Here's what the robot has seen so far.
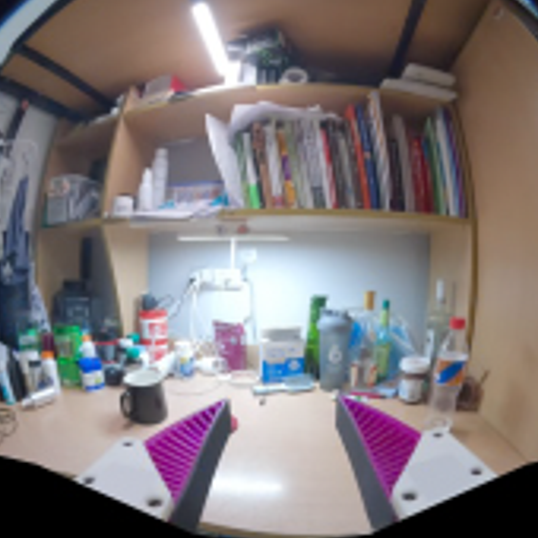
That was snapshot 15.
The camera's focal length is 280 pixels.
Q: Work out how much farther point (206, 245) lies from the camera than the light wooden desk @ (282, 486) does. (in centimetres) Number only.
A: 71.8
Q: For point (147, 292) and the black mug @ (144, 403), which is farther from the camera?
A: point (147, 292)
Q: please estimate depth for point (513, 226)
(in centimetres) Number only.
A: 40.1
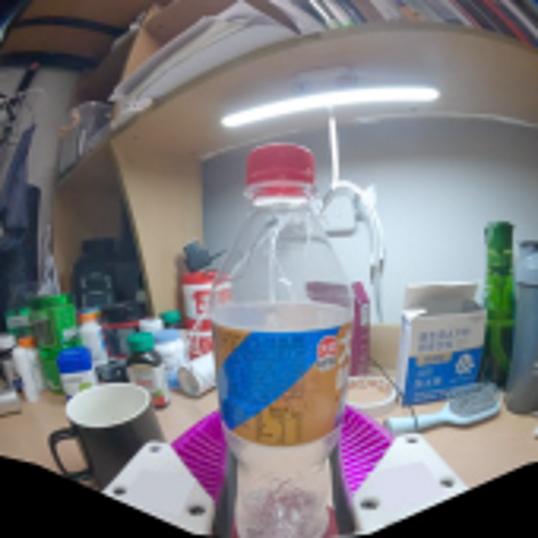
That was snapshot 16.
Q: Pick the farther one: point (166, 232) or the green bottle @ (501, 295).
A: point (166, 232)
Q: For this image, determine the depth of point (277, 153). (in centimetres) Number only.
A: 9.4
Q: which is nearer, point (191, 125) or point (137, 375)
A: point (137, 375)
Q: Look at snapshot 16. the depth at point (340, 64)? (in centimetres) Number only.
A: 26.9
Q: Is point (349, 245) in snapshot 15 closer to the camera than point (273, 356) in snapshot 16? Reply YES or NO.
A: NO
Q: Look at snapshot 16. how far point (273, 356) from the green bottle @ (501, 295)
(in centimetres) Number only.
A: 39.3
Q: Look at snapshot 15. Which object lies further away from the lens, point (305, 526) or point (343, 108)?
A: point (343, 108)
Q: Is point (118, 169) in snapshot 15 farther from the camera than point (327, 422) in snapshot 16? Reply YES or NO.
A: YES
